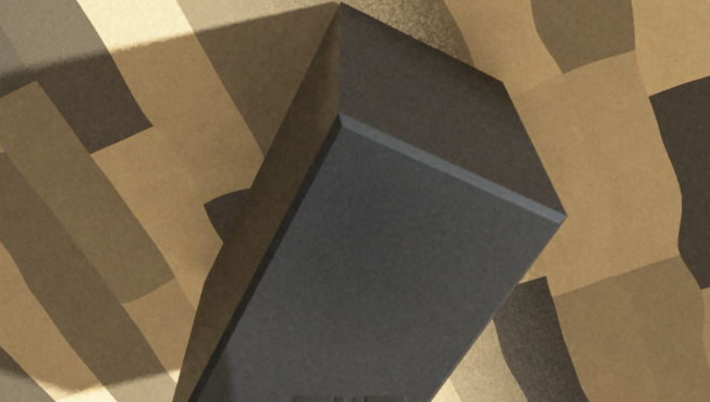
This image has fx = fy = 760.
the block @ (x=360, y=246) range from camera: 14 cm
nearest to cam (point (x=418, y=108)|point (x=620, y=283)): Point (x=418, y=108)
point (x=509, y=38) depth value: 19 cm
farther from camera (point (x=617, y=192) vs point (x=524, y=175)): Point (x=617, y=192)
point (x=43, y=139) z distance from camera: 20 cm
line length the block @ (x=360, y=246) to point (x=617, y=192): 10 cm
